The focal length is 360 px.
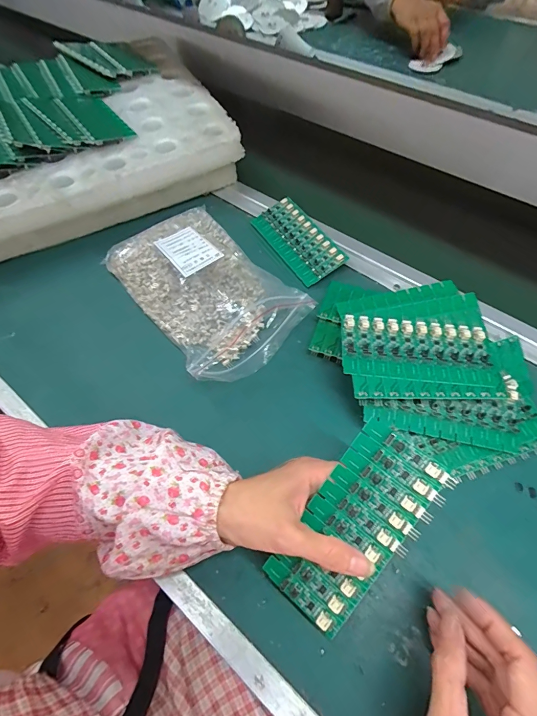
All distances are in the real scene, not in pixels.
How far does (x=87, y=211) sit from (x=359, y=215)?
1.748 ft

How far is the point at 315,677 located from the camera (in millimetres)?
255

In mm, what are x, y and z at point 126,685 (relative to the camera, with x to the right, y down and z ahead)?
(-137, 316, 344)

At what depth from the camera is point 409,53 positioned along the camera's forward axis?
0.76 meters

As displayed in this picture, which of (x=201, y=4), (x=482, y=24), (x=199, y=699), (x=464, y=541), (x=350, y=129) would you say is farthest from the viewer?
(x=201, y=4)

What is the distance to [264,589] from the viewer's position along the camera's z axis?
0.924 feet

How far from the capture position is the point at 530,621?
0.873 feet

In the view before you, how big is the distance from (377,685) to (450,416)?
0.695 feet

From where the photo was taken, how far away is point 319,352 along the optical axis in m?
0.38

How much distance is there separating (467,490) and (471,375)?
103 mm

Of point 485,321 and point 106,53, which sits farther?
point 106,53

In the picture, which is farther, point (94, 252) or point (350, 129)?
point (350, 129)

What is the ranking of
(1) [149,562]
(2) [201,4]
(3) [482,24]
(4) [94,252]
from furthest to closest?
(2) [201,4] → (3) [482,24] → (4) [94,252] → (1) [149,562]

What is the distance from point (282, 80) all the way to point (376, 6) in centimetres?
51.9

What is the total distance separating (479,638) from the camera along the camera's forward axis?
0.23 metres

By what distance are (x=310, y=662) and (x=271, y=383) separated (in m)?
0.23

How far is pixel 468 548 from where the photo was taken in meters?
0.30

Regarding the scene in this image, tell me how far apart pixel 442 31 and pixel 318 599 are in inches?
39.11

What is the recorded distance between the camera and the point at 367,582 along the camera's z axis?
9.47 inches

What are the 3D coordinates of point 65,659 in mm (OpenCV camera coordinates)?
(-211, 313, 370)

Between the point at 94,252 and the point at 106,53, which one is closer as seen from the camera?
the point at 94,252

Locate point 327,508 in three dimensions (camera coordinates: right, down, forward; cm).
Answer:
(4.2, 10.9, 25.7)

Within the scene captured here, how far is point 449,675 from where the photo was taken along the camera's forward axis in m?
0.21
